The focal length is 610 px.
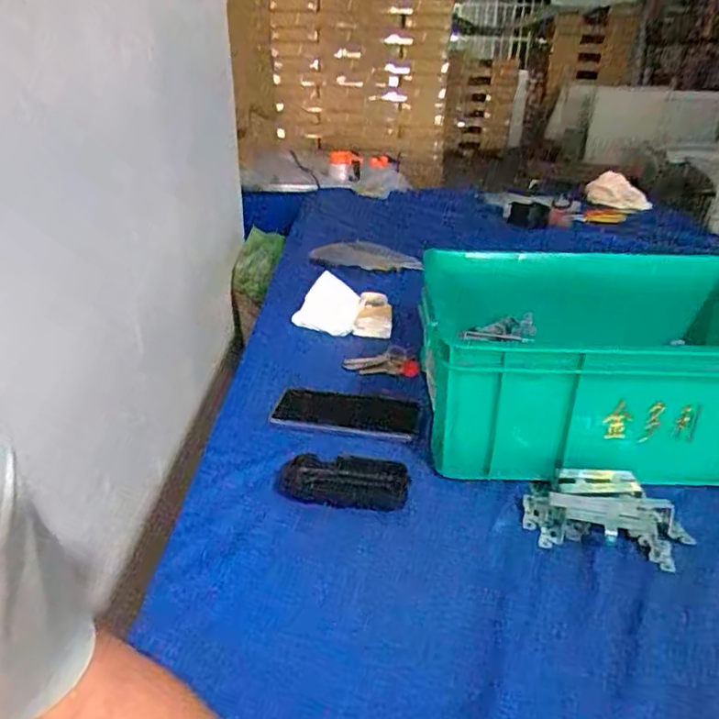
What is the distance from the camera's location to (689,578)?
0.48m

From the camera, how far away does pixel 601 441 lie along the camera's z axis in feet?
1.88

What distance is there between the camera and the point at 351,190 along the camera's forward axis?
2050 mm

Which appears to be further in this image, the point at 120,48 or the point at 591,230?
the point at 591,230

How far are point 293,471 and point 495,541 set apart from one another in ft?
0.65

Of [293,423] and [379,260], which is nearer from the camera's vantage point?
[293,423]

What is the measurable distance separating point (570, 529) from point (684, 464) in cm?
14.3

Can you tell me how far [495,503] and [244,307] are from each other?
117.3 centimetres

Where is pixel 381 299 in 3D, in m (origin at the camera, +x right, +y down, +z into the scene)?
(0.033, -0.092, 0.932)

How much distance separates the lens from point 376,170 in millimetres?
1955

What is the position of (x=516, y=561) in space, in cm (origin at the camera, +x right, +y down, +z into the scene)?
(13.2, 16.9, 51.0)

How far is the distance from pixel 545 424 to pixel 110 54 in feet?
3.88

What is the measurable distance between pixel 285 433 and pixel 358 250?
0.58m

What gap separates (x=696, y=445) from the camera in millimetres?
562

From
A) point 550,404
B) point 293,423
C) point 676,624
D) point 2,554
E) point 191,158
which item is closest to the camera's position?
point 2,554

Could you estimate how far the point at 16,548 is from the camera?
0.26m

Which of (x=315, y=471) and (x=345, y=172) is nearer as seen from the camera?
(x=315, y=471)

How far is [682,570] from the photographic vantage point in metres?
0.49

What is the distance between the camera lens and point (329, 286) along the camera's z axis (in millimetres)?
912

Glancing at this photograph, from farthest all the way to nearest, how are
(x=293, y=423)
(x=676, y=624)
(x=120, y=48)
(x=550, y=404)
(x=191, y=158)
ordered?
1. (x=191, y=158)
2. (x=120, y=48)
3. (x=293, y=423)
4. (x=550, y=404)
5. (x=676, y=624)

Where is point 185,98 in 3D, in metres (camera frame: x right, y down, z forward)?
(-0.415, -0.623, 1.456)

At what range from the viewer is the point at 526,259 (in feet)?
2.56

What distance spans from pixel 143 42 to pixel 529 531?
1212mm
